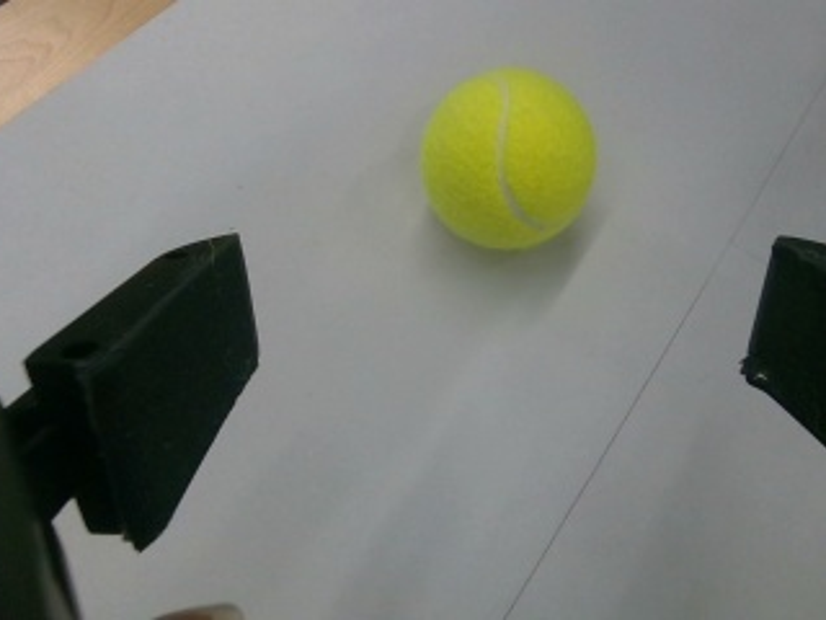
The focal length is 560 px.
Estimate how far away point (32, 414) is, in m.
0.063
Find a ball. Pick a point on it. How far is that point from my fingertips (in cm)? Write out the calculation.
Where the fingertips would meet: pixel (492, 286), depth ≈ 10.8 cm
Ball: pixel (509, 158), depth ≈ 18.4 cm
Ahead = object depth − fingertip depth = 18.4 − 10.8 = 7.6 cm
Right of the fingertips ≈ 0.9 cm
Down from the fingertips ≈ -4.5 cm
Distance = √(ahead² + right² + down²) = √(7.6² + 0.9² + (-4.5)²) = 8.9 cm
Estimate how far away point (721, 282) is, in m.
0.236
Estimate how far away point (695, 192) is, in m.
0.255
